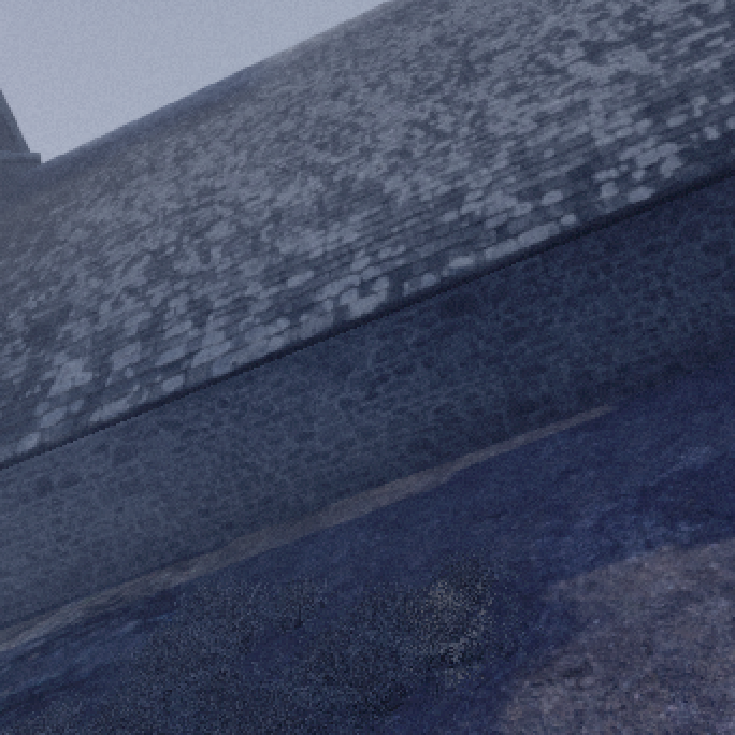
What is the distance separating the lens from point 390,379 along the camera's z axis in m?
11.9

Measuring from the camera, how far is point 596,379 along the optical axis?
1096 centimetres

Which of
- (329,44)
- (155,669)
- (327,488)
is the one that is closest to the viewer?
(155,669)

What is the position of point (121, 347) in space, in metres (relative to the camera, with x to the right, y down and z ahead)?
(-4.53, -0.52, 14.03)

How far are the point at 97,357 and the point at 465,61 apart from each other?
30.6ft

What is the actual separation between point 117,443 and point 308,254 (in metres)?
4.73

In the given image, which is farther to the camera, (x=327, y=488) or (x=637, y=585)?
(x=327, y=488)

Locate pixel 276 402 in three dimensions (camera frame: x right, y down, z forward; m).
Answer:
(-1.49, 0.51, 12.52)

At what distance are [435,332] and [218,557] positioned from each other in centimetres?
538

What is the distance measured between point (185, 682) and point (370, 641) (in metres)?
2.80

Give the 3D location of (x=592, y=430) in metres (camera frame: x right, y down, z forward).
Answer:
(3.43, 0.94, 10.36)

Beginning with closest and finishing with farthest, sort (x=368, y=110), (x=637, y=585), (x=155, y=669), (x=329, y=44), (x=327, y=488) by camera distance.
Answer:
(x=637, y=585) < (x=155, y=669) < (x=327, y=488) < (x=368, y=110) < (x=329, y=44)

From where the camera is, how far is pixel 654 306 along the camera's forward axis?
34.0 feet

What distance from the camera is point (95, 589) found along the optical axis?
47.7 ft

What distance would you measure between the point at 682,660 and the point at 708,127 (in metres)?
7.87

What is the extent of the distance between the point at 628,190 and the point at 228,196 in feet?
28.0

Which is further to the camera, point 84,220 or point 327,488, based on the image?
point 84,220

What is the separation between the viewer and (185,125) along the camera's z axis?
17.3m

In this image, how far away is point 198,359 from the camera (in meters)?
12.8

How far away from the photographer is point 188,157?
53.7ft

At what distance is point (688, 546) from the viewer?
22.3 feet

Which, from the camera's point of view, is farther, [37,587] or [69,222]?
[69,222]

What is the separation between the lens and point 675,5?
1140cm
